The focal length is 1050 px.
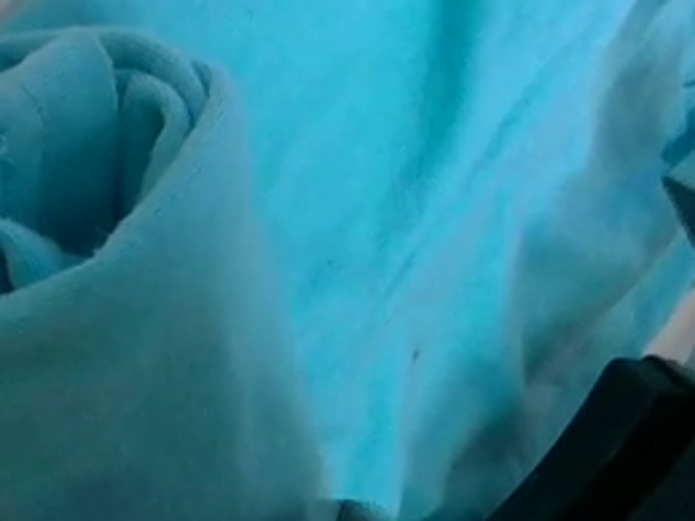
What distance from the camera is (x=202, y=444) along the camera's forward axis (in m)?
0.12

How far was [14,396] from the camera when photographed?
0.354 feet

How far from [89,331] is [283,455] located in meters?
0.04

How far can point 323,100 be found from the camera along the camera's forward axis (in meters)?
0.19

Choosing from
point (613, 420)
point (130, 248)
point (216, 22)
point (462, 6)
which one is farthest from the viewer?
point (613, 420)

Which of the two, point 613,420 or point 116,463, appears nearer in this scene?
point 116,463

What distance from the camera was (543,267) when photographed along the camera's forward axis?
0.904 feet

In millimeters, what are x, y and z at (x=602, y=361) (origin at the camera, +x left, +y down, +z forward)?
(-72, 30, 320)

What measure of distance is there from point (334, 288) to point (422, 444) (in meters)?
0.07

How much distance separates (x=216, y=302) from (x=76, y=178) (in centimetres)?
2.4

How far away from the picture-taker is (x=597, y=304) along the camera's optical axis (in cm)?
30.3

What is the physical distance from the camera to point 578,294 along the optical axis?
29.2 centimetres

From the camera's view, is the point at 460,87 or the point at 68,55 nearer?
the point at 68,55

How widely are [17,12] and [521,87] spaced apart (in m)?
0.11

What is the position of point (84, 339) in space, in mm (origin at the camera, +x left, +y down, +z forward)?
(28, 8, 108)

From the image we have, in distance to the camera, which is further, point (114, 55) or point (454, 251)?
point (454, 251)

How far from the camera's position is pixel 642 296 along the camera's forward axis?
12.73 inches

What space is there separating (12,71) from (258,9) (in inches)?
2.12

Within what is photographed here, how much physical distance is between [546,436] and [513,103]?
0.390 ft

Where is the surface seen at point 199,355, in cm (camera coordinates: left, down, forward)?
(1.7, 1.1, 11.9)

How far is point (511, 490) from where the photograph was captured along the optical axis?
29.9cm

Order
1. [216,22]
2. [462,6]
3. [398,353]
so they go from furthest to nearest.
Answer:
[398,353]
[462,6]
[216,22]

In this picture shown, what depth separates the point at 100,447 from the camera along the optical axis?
117mm
